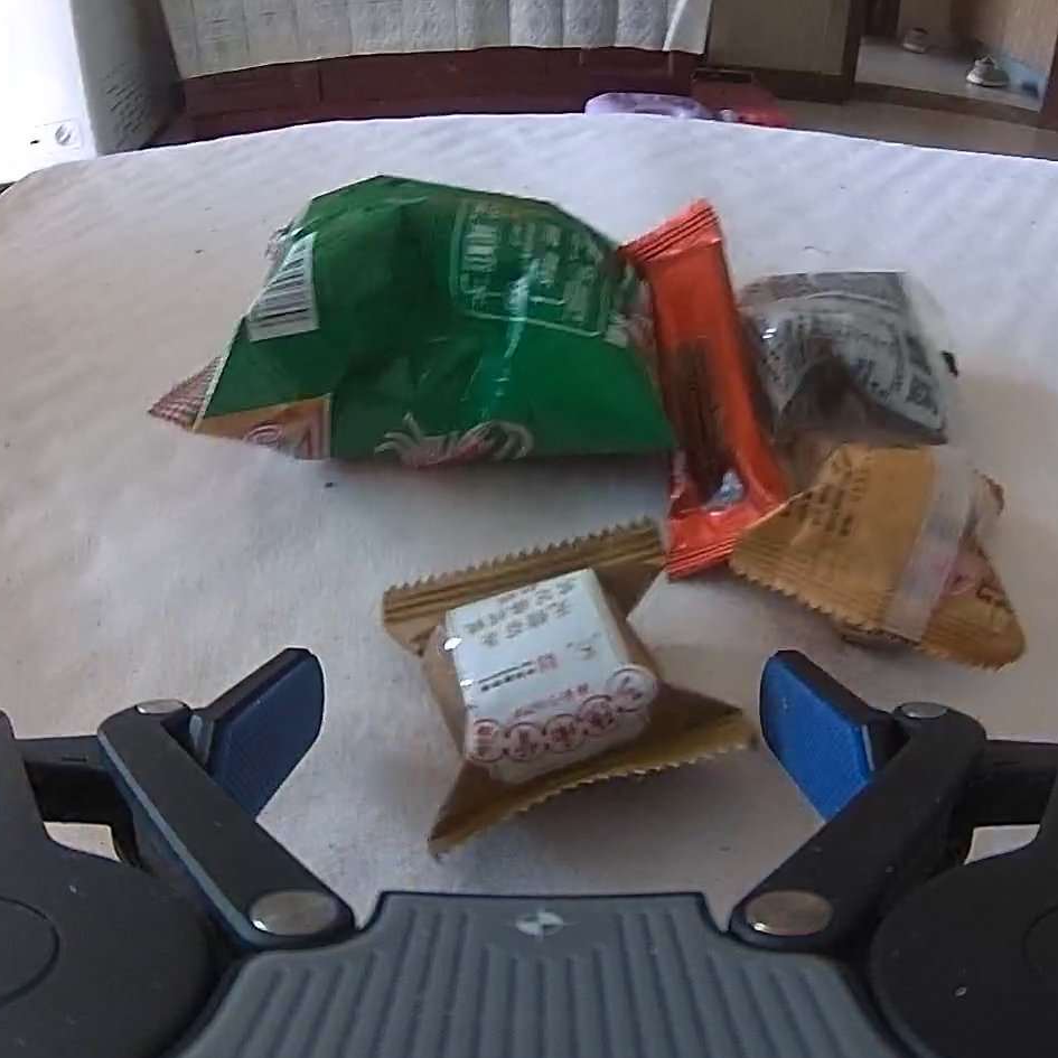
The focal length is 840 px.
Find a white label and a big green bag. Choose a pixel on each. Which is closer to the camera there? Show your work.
White label: pixel (548, 690), depth ≈ 12.3 cm
Big green bag: pixel (432, 328), depth ≈ 20.9 cm
Comparison: 12.3 < 20.9
Closer: white label
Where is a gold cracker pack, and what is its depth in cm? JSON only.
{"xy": [882, 549], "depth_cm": 16.2}
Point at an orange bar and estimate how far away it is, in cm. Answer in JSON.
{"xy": [704, 391], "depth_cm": 21.5}
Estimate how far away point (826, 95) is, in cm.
213.0
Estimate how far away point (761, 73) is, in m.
2.076
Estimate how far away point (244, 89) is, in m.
1.676
